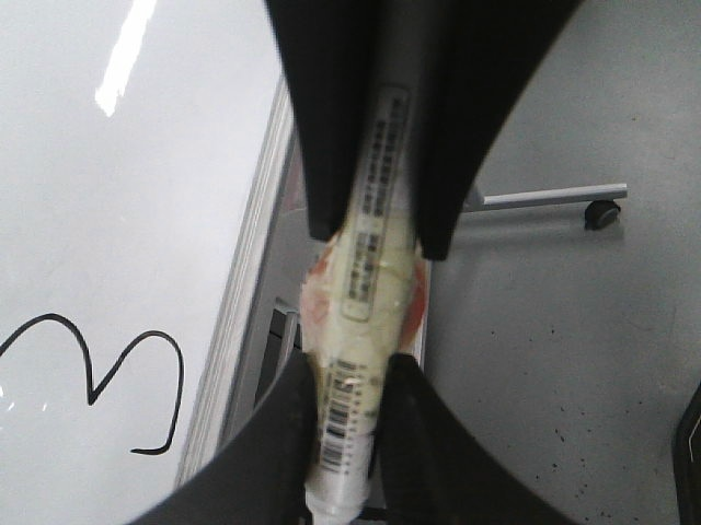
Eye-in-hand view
### i need the depth for the spot at pixel (663, 284)
[A] 59.3 inches
[B] 40.7 inches
[B]

### How far from the camera would you say the spot at pixel (586, 389) is?
[A] 39.4 inches
[B] 19.2 inches
[A]

### Please give distance of the spot at pixel (159, 159) from the spot at pixel (586, 389).
[A] 53.6 inches
[B] 78.9 inches
[C] 36.5 inches
[D] 24.8 inches
[C]

### Please give distance of the spot at pixel (428, 405) from the spot at pixel (663, 284).
[A] 15.8 inches
[B] 43.6 inches
[C] 26.3 inches
[B]

### Checking: how far is the spot at pixel (562, 498) from my camera right now?
[A] 11.6 inches
[B] 20.7 inches
[C] 36.9 inches
[C]

### please estimate depth for the spot at pixel (149, 433)
[A] 5.3 inches
[B] 7.7 inches
[C] 11.3 inches
[C]

### Let me know the depth of the spot at pixel (289, 209).
[A] 15.8 inches
[B] 24.5 inches
[A]

